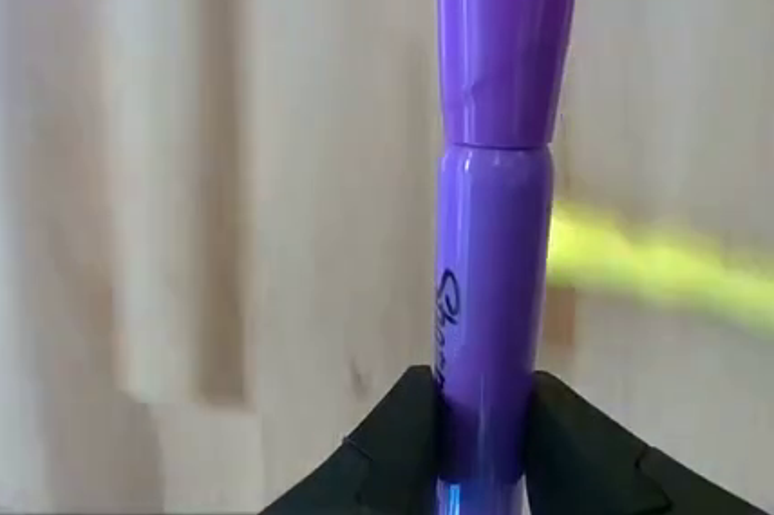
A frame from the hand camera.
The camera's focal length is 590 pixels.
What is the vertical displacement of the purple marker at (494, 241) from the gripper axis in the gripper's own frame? up 3.6 centimeters
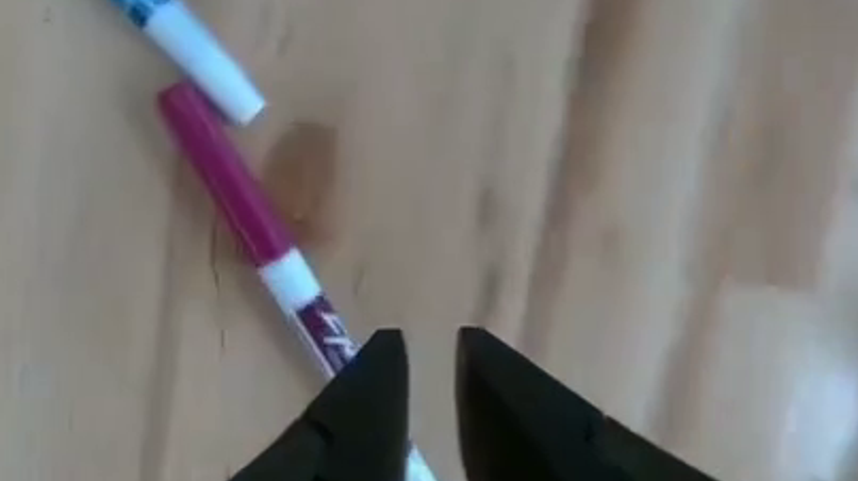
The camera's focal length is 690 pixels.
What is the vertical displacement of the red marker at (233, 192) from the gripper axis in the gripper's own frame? up 0.9 centimeters
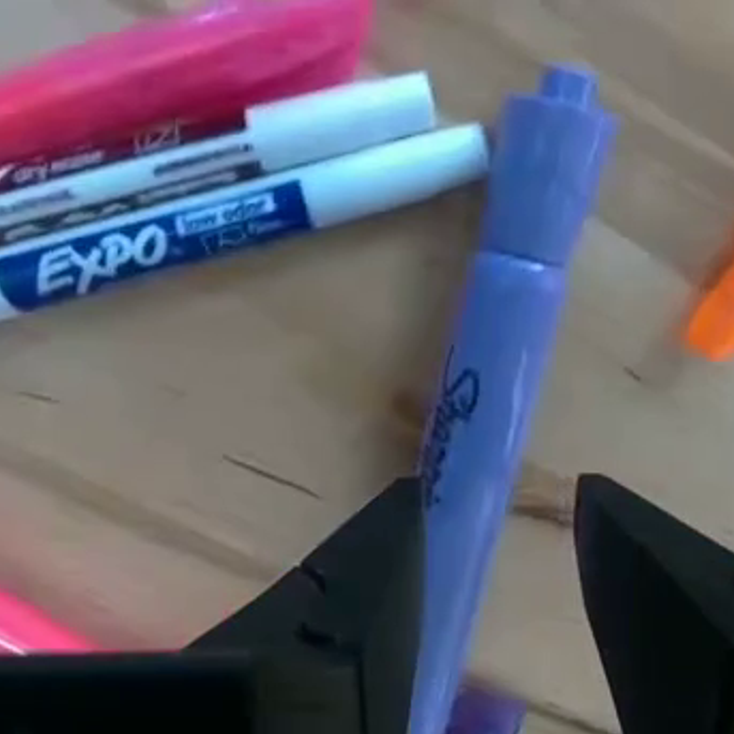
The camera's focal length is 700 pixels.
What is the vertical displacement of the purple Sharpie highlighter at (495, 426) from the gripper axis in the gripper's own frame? up 0.8 centimeters
